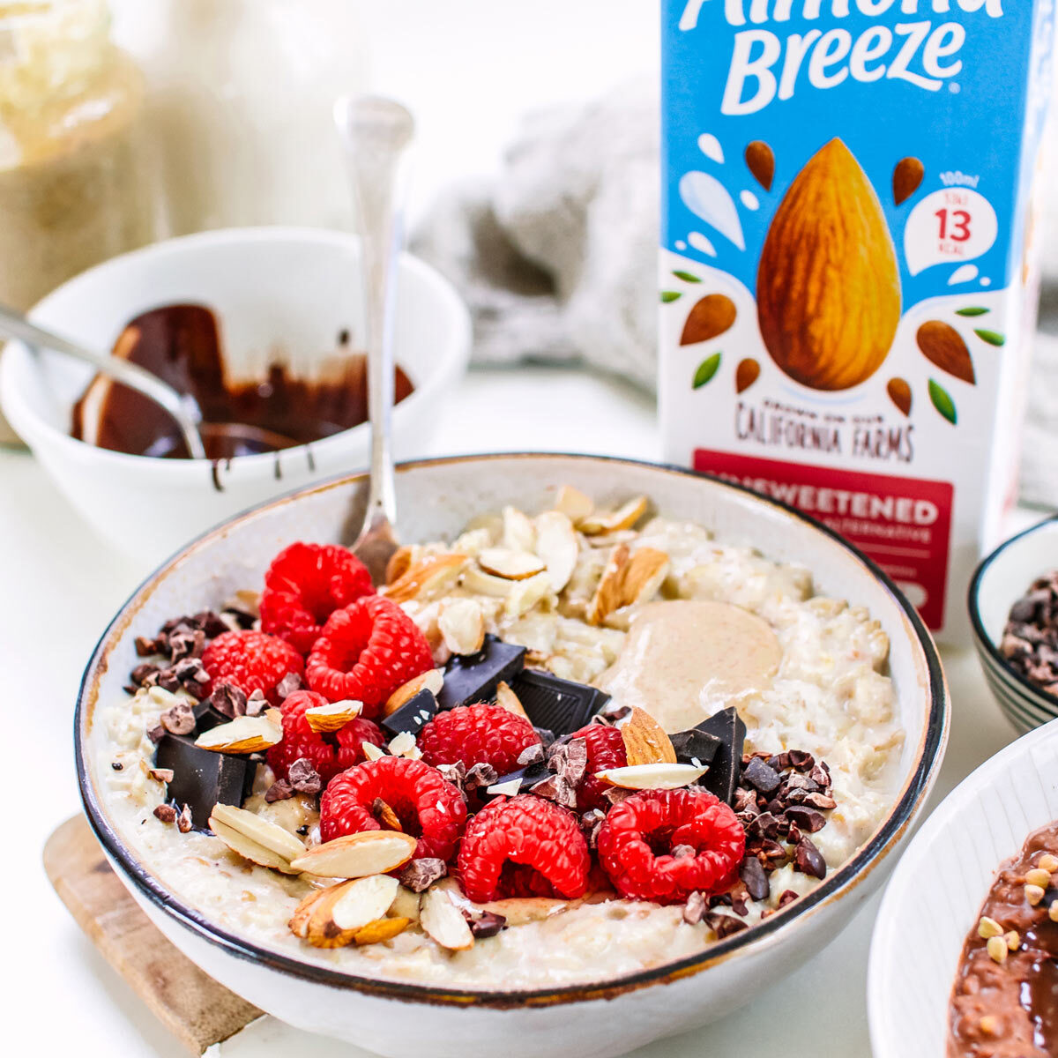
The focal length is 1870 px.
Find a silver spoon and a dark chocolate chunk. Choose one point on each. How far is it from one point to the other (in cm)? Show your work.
Silver spoon: at (381, 249), depth ≈ 44.0 cm
Dark chocolate chunk: at (556, 700), depth ≈ 36.1 cm
Gap across the image ≈ 10.7 cm
Depth gap = 44.0 - 36.1 = 7.9 cm
Total distance = √(gap across the image² + depth gap²) = √(10.7² + 7.9²) = 13.3 cm
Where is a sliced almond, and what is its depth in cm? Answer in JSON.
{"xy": [358, 855], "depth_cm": 32.0}
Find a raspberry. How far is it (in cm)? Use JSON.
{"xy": [402, 795], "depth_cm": 33.4}
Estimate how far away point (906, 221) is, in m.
0.380
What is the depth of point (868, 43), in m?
0.364
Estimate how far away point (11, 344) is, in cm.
46.6
